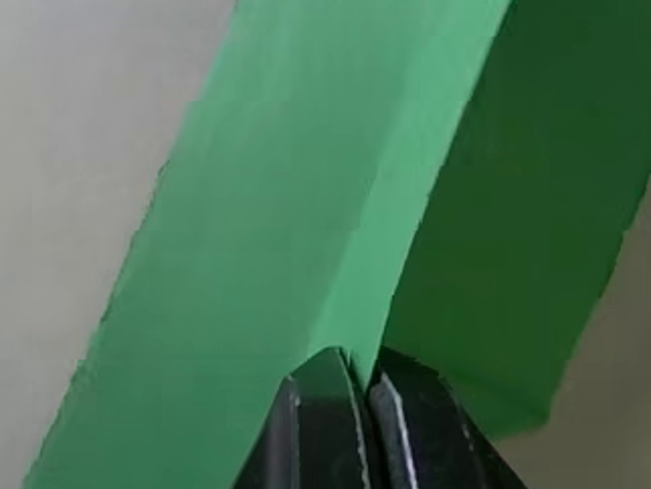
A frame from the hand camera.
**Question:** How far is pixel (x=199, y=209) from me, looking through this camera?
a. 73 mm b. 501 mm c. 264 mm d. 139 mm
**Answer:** d. 139 mm

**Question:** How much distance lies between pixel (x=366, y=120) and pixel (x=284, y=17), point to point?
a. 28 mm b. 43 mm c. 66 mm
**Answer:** a. 28 mm

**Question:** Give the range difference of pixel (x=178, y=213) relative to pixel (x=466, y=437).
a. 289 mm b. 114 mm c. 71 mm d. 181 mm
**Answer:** c. 71 mm

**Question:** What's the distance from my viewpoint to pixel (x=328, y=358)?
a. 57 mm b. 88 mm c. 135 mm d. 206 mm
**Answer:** b. 88 mm

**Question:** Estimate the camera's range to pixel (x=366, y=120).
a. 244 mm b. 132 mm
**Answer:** b. 132 mm

